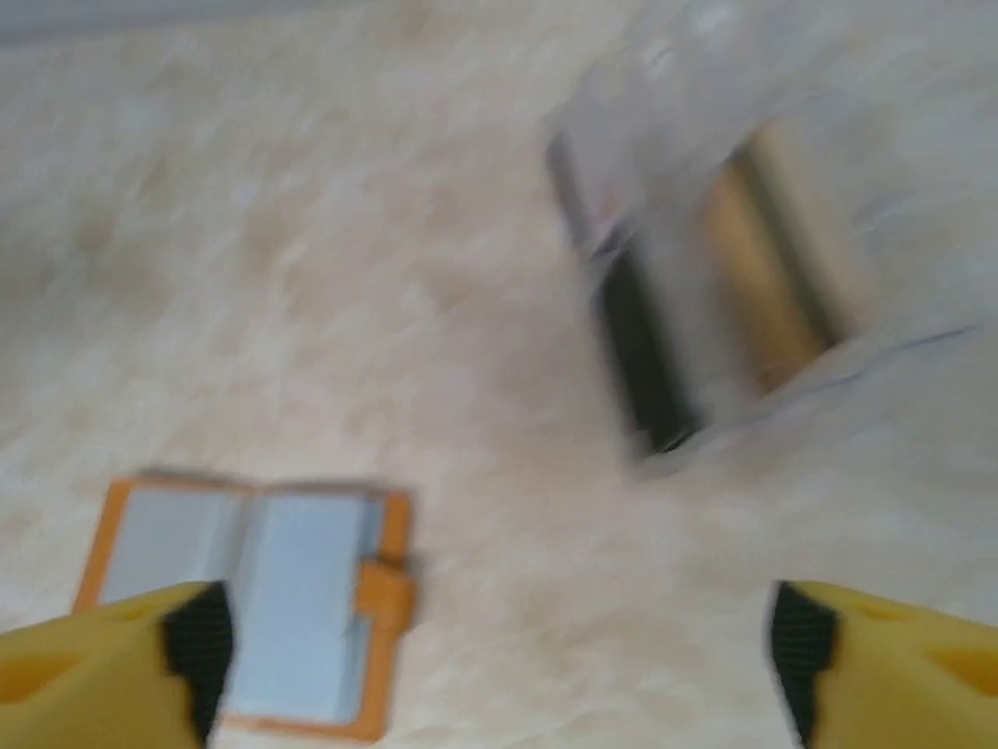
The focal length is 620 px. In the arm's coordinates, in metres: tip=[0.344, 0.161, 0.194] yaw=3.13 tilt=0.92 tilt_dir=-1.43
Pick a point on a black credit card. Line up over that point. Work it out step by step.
Black credit card: pixel (643, 351)
Going straight down, the gripper lands at: (584, 653)
Gap right in the picture ≈ 0.036 m
Gap up in the picture ≈ 0.112 m
Picture right, in the arm's axes = (cos(yaw), sin(yaw)) = (cos(3.13), sin(3.13)) = (-1.000, 0.012)
Picture up, in the arm's axes = (-sin(yaw), cos(yaw)) = (-0.012, -1.000)
Move = gap right × picture right + gap up × picture up = 0.036 × (-1.000, 0.012) + 0.112 × (-0.012, -1.000) = (-0.037, -0.112) m
Goal = tip + move = (0.344, 0.161) + (-0.037, -0.112) = (0.307, 0.049) m
Length of the move = √((-0.037)² + (-0.112)²) = 0.118 m
Lined up before moving (within 0.02 m)? 0.118 ≥ 0.02, so no
